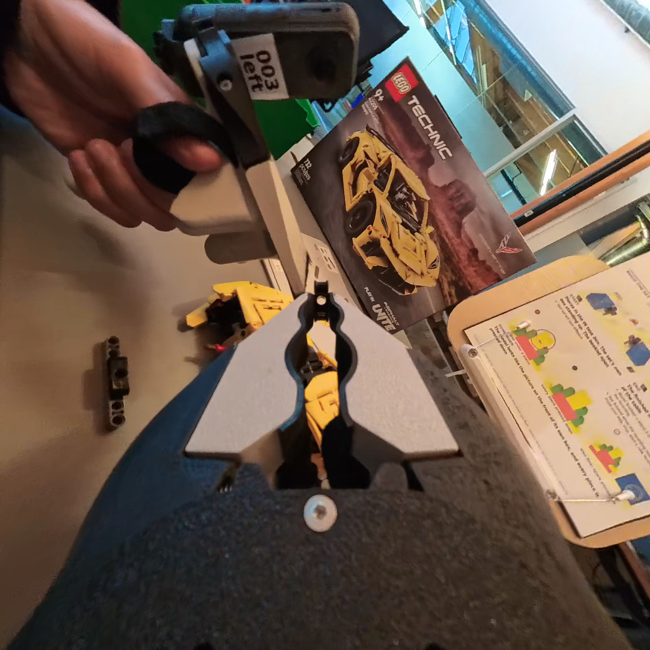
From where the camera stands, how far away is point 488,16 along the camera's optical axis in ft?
11.01

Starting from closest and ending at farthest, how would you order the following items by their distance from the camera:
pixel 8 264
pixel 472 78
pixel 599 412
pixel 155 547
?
pixel 155 547, pixel 8 264, pixel 599 412, pixel 472 78

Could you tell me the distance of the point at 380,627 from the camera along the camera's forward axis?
38 millimetres

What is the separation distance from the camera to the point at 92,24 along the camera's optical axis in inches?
5.11

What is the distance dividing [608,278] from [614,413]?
18.4 cm

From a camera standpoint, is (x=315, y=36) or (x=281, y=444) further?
(x=315, y=36)

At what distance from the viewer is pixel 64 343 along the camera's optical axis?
0.15 metres

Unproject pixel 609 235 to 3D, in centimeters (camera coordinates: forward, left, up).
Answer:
(369.6, -385.7, 120.9)

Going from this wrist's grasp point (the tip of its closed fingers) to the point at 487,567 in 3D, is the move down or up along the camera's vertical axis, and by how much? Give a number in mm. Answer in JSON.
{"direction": "down", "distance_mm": 53}

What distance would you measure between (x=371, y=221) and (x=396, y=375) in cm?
45.4

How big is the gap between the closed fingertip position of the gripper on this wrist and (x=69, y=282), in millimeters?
159

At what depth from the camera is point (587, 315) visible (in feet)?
1.24

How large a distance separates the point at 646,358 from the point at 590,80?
415.5 cm

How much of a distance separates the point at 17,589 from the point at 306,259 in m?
0.18

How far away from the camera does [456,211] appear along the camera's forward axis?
43.0 cm

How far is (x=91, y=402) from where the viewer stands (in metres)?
0.15

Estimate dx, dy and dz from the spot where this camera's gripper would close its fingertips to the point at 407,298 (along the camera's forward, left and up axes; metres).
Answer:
(0.327, -0.146, 0.031)

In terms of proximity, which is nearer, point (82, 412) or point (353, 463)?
point (82, 412)

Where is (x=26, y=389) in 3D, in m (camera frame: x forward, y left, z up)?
(0.134, 0.147, -0.032)

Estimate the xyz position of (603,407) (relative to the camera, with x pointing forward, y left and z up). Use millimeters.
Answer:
(354, -361, -108)

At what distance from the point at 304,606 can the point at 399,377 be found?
2.24 inches

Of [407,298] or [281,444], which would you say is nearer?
[281,444]

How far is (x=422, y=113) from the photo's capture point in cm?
43.2

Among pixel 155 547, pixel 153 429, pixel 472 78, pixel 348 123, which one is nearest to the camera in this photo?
pixel 155 547

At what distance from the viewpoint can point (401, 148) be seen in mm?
451

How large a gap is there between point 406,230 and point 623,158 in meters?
1.36

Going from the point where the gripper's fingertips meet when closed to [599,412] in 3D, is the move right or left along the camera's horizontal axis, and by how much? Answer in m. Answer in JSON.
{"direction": "right", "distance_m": 0.358}
